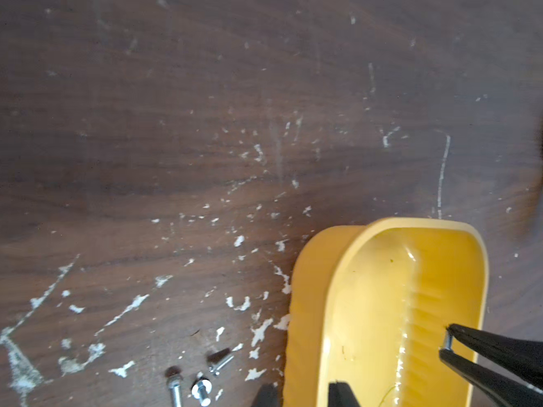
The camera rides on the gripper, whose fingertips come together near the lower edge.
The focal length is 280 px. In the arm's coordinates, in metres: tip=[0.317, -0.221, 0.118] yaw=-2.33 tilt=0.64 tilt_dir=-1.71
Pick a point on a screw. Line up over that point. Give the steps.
Screw: at (175, 380)
Going straight down, the gripper lands at: (218, 306)
Error right in the picture ~ -0.029 m
Error up in the picture ~ -0.037 m
Picture right, in the arm's axes = (cos(yaw), sin(yaw)) = (cos(-2.33), sin(-2.33)) = (-0.688, -0.725)
Picture up, in the arm's axes = (-sin(yaw), cos(yaw)) = (0.725, -0.688)
Move = error right * picture right + error up * picture up = -0.029 * (-0.688, -0.725) + (-0.037) * (0.725, -0.688) = (-0.007, 0.046) m
Goal = tip + move = (0.317, -0.221) + (-0.007, 0.046) = (0.310, -0.175) m
Distance to move = sqrt((-0.007)**2 + 0.046**2) = 0.047 m
Already lined up (within 0.02 m)? 0.047 >= 0.02, so no
